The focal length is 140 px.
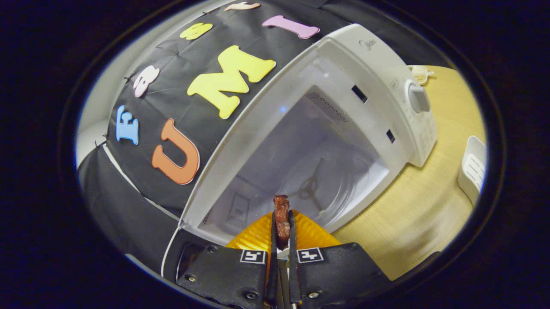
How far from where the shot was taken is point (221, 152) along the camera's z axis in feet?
0.372

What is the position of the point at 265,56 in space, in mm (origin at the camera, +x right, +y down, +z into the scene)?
(-52, -510, 435)

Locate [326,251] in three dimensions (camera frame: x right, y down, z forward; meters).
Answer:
(0.030, 0.064, 0.061)

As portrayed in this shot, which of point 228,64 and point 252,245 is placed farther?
point 228,64

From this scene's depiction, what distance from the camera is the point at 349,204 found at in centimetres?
21.5

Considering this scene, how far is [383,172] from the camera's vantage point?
183 millimetres

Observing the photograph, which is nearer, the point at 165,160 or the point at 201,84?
the point at 201,84

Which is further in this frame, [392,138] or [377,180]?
[377,180]

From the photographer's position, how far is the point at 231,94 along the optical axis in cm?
50.5

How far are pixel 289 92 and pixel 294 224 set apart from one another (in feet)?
0.417

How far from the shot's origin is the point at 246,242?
8.1cm

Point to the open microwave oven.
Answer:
[317, 141]

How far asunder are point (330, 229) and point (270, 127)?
251 millimetres

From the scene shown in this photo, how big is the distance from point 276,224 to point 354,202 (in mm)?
175

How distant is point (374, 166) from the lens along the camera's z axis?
0.205 m

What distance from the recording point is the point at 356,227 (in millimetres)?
225

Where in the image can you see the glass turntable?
(326, 192)

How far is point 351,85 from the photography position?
0.323 ft

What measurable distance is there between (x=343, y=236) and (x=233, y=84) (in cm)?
70.7
